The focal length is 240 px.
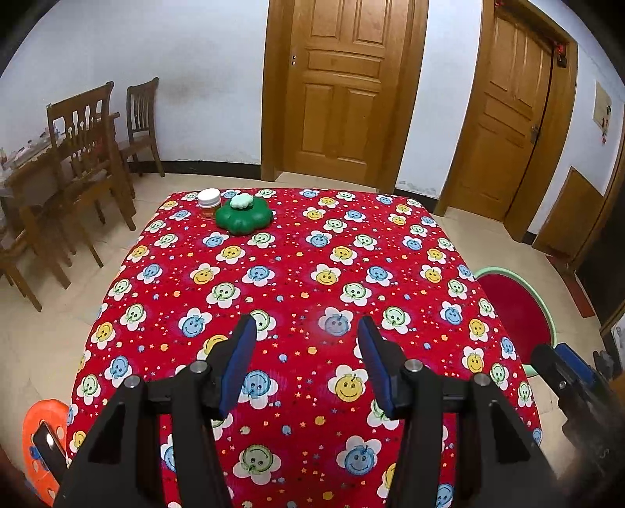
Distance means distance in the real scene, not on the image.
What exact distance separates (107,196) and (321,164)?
190.8 cm

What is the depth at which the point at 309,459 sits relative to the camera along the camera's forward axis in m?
0.15

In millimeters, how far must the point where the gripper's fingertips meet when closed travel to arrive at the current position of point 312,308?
140

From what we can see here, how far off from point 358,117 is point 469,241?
3.863 feet

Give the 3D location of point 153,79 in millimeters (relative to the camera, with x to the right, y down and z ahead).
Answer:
(-1232, -1410, 1186)

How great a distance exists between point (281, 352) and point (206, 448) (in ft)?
0.62

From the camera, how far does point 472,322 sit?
10.29 inches

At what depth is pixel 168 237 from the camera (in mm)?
344

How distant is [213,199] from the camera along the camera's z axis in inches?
14.51

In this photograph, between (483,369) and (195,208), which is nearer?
(483,369)

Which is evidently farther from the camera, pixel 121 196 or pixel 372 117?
pixel 372 117

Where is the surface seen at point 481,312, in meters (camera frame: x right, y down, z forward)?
(0.244, 0.076, 0.273)

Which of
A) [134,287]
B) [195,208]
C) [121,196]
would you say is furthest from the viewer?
[121,196]

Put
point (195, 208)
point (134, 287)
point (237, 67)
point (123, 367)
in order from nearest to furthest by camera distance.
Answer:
1. point (123, 367)
2. point (134, 287)
3. point (195, 208)
4. point (237, 67)

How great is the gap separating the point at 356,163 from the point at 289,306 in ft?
5.51

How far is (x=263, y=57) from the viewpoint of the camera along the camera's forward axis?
3.675 ft

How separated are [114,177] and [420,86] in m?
1.86

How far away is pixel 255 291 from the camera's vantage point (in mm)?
282

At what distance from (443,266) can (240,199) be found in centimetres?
34.3

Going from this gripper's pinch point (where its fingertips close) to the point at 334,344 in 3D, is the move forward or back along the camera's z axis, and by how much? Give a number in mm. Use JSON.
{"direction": "forward", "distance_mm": 105}

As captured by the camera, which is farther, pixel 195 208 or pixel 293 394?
pixel 195 208

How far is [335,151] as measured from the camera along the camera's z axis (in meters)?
1.69

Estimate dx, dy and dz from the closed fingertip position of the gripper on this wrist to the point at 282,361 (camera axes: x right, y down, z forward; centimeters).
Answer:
(-2.6, 6.6, 8.8)

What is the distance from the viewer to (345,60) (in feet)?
3.97

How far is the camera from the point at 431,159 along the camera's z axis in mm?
1369

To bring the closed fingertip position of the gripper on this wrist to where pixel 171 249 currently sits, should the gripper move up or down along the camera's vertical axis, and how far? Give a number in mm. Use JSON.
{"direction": "up", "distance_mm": 48}

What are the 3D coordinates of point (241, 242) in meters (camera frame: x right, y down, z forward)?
(-0.102, -0.023, 0.348)
